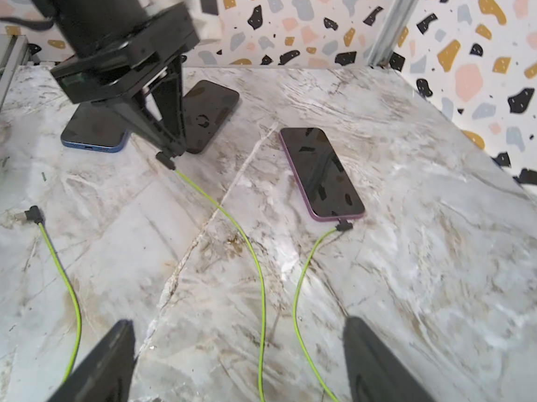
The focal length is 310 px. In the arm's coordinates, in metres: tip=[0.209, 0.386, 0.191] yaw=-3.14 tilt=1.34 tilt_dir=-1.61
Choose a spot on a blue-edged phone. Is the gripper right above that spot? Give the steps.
Blue-edged phone: pixel (93, 131)
Going straight down, the gripper lands: below the picture
Gap right in the picture ≈ -0.155 m
Gap up in the picture ≈ 0.271 m
Picture right, in the arm's axes = (cos(yaw), sin(yaw)) = (cos(-3.14), sin(-3.14)) = (-1.000, -0.002)
Picture up, in the arm's axes = (-sin(yaw), cos(yaw)) = (0.002, -1.000)
Move = gap right * picture right + gap up * picture up = -0.155 * (-1.000, -0.002) + 0.271 * (0.002, -1.000) = (0.156, -0.271) m
New position = tip + move = (0.209, 0.386) + (0.156, -0.271) = (0.365, 0.115) m
Length of the move = sqrt(0.156^2 + (-0.271)^2) = 0.313 m
Lined up (within 0.02 m)? 0.313 >= 0.02, so no
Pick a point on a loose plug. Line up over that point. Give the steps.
Loose plug: pixel (34, 214)
Going straight down, the gripper lands: below the picture
Gap right in the picture ≈ -0.167 m
Gap up in the picture ≈ 0.152 m
Picture right, in the arm's axes = (cos(yaw), sin(yaw)) = (cos(-3.14), sin(-3.14)) = (-1.000, -0.002)
Picture up, in the arm's axes = (-sin(yaw), cos(yaw)) = (0.002, -1.000)
Move = gap right * picture right + gap up * picture up = -0.167 * (-1.000, -0.002) + 0.152 * (0.002, -1.000) = (0.167, -0.152) m
New position = tip + move = (0.209, 0.386) + (0.167, -0.152) = (0.376, 0.234) m
Length of the move = sqrt(0.167^2 + (-0.152)^2) = 0.226 m
Lined up to begin with (within 0.02 m)? 0.226 >= 0.02, so no
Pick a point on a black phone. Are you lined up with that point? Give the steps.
Black phone: pixel (210, 111)
Going straight down, the gripper lands: below the picture
Gap right in the picture ≈ -0.017 m
Gap up in the picture ≈ 0.345 m
Picture right, in the arm's axes = (cos(yaw), sin(yaw)) = (cos(-3.14), sin(-3.14)) = (-1.000, -0.002)
Picture up, in the arm's axes = (-sin(yaw), cos(yaw)) = (0.002, -1.000)
Move = gap right * picture right + gap up * picture up = -0.017 * (-1.000, -0.002) + 0.345 * (0.002, -1.000) = (0.018, -0.345) m
New position = tip + move = (0.209, 0.386) + (0.018, -0.345) = (0.227, 0.041) m
Length of the move = sqrt(0.018^2 + (-0.345)^2) = 0.345 m
Lined up (within 0.02 m)? 0.345 >= 0.02, so no
